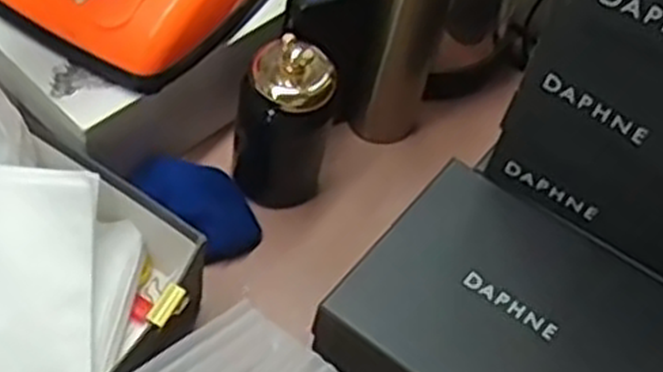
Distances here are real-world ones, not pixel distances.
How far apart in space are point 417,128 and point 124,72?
0.985 feet

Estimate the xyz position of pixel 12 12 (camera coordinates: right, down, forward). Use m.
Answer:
(-0.258, -0.141, 0.711)

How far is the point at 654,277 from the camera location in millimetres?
679

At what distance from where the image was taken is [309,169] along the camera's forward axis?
0.779 m

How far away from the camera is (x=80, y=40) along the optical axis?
685 mm

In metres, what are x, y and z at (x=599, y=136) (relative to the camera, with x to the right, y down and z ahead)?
(0.176, -0.032, 0.620)

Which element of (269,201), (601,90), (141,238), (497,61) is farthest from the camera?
(497,61)

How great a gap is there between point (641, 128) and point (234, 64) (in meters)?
0.323

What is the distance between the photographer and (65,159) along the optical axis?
2.277 feet

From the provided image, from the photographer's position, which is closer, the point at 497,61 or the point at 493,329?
the point at 493,329

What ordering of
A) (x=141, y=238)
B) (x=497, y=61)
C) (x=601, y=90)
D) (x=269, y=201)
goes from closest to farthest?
(x=601, y=90) → (x=141, y=238) → (x=269, y=201) → (x=497, y=61)

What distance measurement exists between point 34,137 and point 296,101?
210mm

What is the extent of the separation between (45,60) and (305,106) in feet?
0.691

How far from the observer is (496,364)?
60.7cm

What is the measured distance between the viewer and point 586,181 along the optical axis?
659 mm

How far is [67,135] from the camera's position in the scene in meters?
0.680

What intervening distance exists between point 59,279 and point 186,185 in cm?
14.6

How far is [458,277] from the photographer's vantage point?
653 millimetres

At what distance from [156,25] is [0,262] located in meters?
0.215

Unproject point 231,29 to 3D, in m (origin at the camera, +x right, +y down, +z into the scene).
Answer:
(-0.081, -0.126, 0.726)

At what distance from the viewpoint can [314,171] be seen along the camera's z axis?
782mm

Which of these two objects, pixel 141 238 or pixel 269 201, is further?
pixel 269 201
